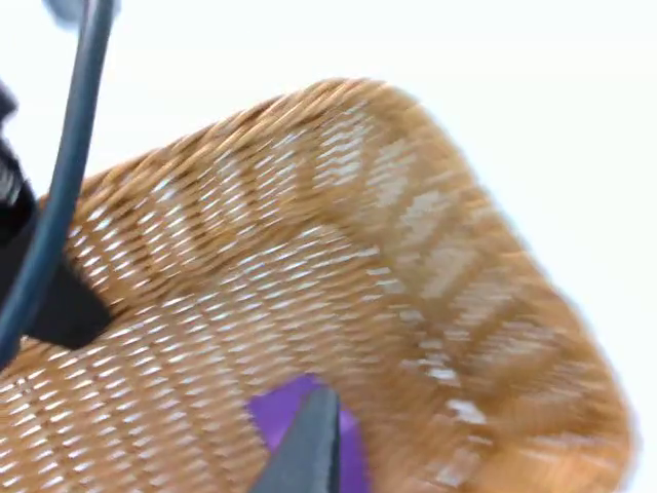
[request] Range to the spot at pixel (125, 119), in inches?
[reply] Roughly 18.6 inches
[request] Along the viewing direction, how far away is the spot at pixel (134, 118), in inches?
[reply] Roughly 18.6 inches
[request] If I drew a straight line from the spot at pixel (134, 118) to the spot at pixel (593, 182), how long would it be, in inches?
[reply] Roughly 14.2 inches
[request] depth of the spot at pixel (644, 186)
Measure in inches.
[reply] Roughly 19.9 inches
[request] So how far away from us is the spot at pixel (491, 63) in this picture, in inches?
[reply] Roughly 21.0 inches
